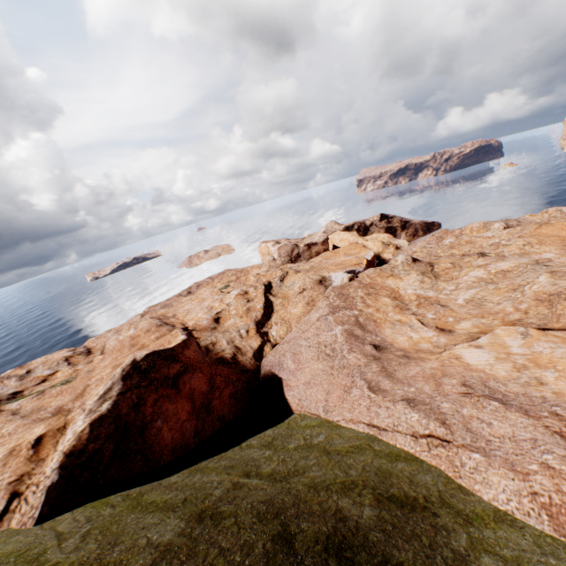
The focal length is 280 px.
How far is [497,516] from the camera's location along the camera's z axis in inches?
453

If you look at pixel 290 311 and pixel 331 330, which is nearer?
pixel 331 330

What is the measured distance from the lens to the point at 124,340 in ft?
118

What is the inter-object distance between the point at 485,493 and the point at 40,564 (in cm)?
1644

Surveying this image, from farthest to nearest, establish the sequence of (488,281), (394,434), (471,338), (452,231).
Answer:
(452,231) > (488,281) > (471,338) > (394,434)

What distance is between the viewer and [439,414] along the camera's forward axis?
1612cm

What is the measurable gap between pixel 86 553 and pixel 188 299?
4797 cm

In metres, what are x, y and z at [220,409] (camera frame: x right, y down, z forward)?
(-5.09, 10.37, 23.12)

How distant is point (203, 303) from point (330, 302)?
25.3 meters

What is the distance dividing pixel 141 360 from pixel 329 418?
45.3ft

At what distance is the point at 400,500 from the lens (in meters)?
12.2

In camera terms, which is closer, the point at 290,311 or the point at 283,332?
the point at 283,332

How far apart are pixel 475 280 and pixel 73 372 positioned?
46.7 m

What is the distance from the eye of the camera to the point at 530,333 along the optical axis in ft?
65.8

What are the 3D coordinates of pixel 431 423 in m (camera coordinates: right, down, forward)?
(8.20, 7.76, 15.67)

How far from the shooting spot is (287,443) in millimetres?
17625

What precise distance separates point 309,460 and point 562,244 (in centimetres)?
3686

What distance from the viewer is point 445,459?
1431cm

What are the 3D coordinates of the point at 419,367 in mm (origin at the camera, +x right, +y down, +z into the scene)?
(9709, 6001, 20109)

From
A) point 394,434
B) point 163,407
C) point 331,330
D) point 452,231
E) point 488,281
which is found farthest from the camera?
point 452,231

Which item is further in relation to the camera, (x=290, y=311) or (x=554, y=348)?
(x=290, y=311)

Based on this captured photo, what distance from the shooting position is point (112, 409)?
15.7 metres

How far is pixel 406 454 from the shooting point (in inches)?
605
